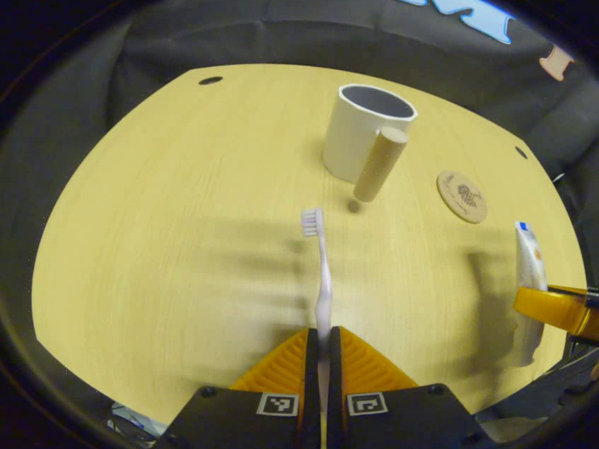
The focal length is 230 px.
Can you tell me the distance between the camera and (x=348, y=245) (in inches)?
8.47

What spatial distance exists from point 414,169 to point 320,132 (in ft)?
0.486

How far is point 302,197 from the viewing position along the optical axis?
0.241 meters

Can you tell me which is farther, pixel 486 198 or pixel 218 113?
pixel 218 113

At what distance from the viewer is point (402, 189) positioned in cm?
26.1

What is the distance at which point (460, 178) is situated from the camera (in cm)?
28.6

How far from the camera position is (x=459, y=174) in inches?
11.55

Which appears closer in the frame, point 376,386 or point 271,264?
point 376,386

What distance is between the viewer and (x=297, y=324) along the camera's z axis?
6.80 inches

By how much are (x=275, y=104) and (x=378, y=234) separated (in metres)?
0.311

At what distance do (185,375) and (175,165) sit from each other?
0.270 metres

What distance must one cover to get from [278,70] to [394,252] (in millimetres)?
579

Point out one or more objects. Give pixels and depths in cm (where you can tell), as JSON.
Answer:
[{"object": "white cup", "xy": [361, 138], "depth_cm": 20.3}, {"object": "tube", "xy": [530, 264]}, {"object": "wooden desktop", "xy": [168, 247], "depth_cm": 20.0}, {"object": "pale toothbrush", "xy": [324, 311], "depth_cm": 14.2}]

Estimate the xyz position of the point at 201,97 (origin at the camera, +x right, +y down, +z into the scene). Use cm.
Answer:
(-20.6, -29.8, 36.4)

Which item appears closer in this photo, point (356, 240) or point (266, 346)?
point (266, 346)

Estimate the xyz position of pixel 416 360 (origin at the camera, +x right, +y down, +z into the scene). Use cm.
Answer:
(10.8, 14.4, 15.4)

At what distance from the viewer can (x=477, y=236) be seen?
0.767 ft

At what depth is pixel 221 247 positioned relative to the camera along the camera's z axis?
0.673 ft
